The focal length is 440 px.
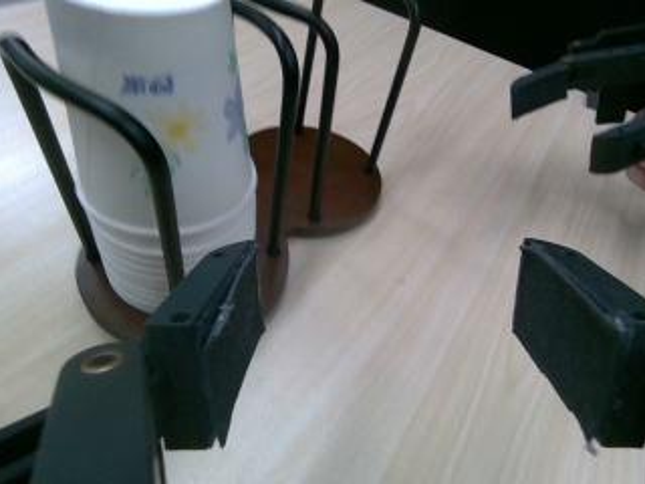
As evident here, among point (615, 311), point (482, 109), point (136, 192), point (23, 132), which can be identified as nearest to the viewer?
point (615, 311)

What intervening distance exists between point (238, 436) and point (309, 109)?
271mm

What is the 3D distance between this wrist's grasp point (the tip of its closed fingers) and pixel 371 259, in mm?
156

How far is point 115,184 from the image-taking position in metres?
0.162

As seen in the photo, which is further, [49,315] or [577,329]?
[49,315]

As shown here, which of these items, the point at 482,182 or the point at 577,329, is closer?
the point at 577,329

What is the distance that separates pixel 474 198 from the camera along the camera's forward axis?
0.324 metres

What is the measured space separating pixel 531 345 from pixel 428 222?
0.695 ft

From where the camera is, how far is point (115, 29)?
12.4 cm

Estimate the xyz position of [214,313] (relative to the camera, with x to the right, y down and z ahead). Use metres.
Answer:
(-0.018, 0.012, 0.077)

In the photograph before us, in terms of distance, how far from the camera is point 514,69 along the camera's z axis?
0.499 m

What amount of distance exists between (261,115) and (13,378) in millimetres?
244

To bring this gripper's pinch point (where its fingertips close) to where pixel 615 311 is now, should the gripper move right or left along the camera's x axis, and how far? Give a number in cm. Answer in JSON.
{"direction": "right", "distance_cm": 3.1}

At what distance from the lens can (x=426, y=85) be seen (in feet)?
1.436

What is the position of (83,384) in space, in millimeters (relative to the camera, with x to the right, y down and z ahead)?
(-33, 20, 62)

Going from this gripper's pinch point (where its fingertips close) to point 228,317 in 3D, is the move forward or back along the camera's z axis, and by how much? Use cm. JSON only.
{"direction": "back", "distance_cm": 3.3}

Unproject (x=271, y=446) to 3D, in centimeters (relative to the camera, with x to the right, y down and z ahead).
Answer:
(-2.2, 8.8, 18.8)

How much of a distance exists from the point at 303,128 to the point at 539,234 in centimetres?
19.1

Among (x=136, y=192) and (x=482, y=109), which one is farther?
(x=482, y=109)

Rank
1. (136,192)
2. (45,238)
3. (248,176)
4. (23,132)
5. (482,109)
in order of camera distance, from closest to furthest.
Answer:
(136,192)
(248,176)
(45,238)
(23,132)
(482,109)

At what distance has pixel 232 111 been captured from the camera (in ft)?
0.527

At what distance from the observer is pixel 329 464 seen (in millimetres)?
186

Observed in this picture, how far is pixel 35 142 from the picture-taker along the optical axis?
0.981ft

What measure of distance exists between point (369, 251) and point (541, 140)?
0.236 meters

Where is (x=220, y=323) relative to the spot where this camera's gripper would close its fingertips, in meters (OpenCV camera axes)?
(-0.034, 0.007, -0.036)

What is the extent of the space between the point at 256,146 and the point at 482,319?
0.621 feet

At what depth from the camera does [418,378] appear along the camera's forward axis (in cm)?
21.9
